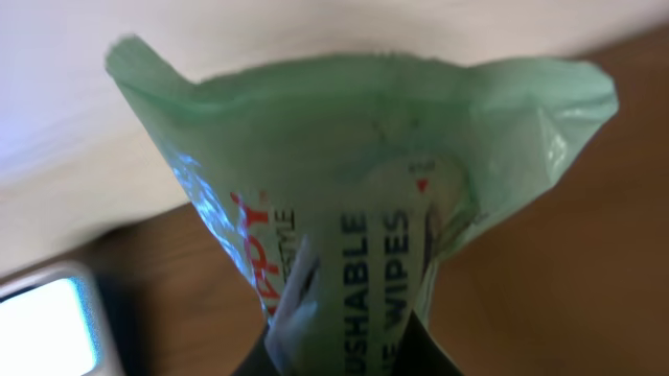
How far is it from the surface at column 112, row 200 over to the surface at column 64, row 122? It comes to 111 mm.
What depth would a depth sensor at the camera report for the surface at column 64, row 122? Depth: 234 mm.
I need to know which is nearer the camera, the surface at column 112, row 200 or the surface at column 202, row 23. The surface at column 202, row 23.
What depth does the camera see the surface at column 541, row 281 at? Roughly 289 mm.
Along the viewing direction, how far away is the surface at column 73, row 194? The surface at column 73, row 194 sits about 300 mm away.
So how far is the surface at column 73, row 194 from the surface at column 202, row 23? Just about 207 mm.
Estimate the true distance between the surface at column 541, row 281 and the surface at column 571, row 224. Close to 61 mm.
